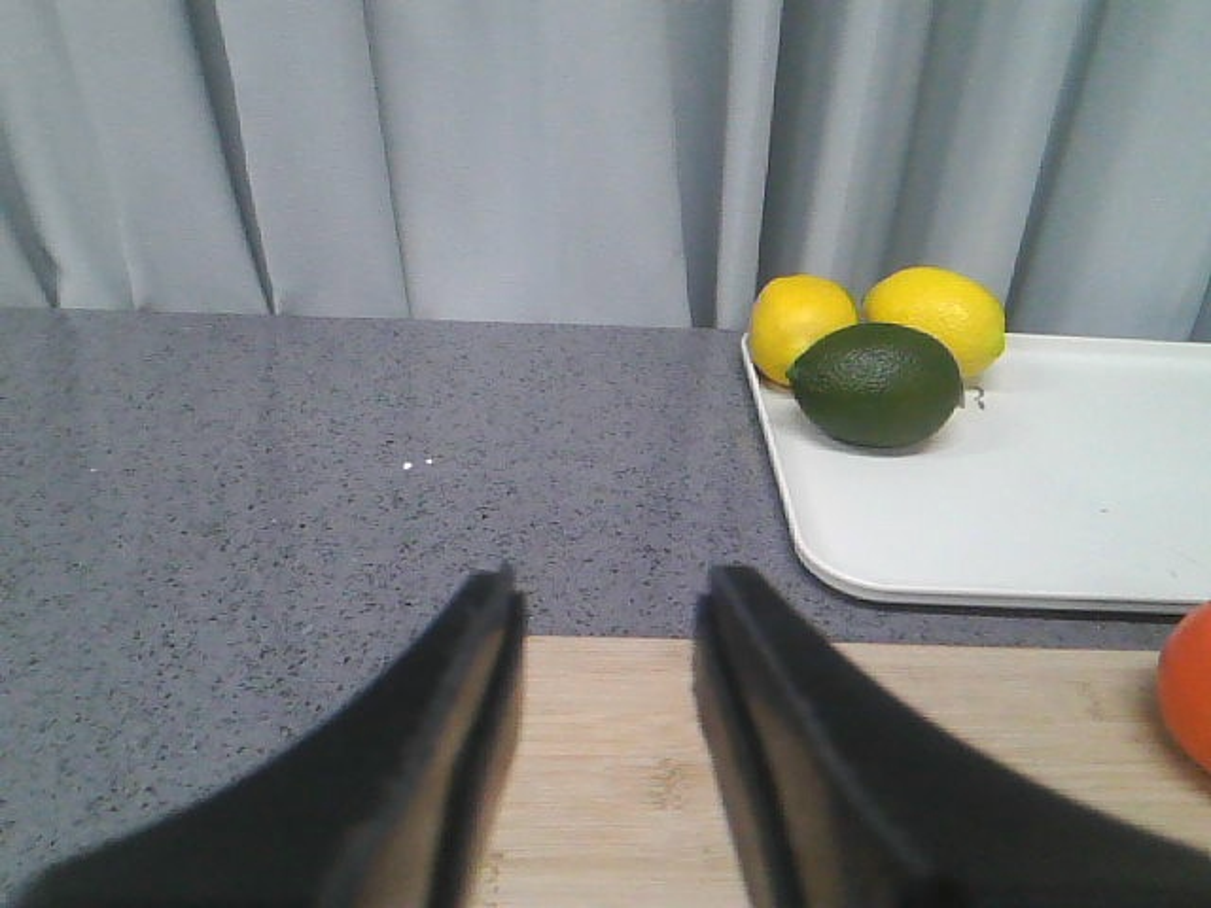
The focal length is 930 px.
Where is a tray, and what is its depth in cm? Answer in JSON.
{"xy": [1062, 490], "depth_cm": 47.3}
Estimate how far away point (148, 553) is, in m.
0.402
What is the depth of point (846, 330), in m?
0.493
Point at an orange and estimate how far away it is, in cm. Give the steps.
Position in the image: (1183, 672)
Edges: (1184, 615), (1184, 750)
Size in the image = 750 - 615 = 135 px
Real size ~ 4.3 cm
Depth = focal length * real size / size in the image = 930 * 4.3 / 135 = 29.6 cm
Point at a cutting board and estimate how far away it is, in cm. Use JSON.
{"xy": [612, 812], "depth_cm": 27.9}
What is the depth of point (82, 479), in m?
0.448
